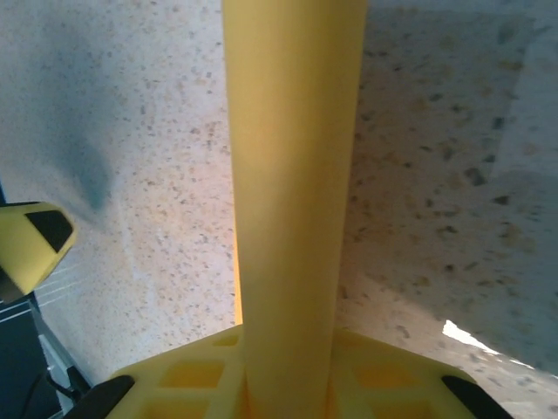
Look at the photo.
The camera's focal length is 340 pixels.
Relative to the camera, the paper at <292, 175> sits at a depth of 1.5 in.
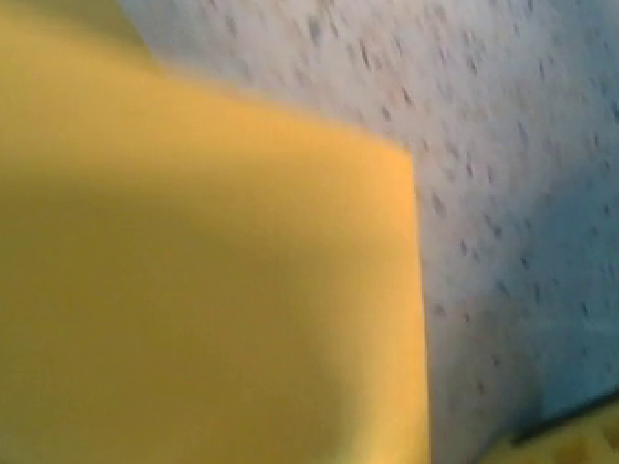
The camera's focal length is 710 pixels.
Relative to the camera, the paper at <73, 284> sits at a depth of 3.6 in.
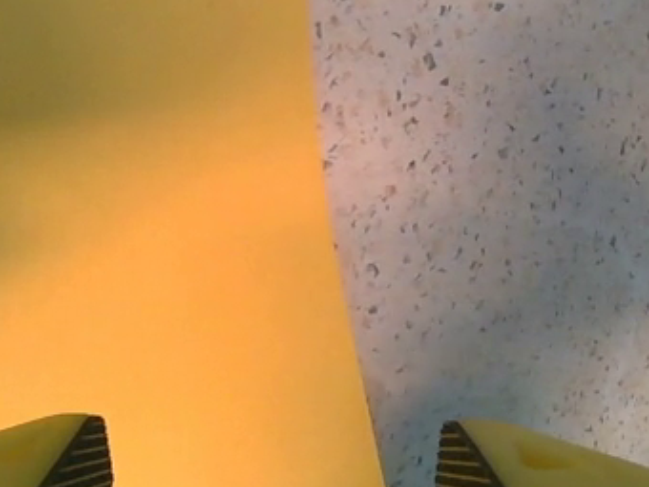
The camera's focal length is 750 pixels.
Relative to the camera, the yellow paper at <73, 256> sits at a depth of 5.2 in.
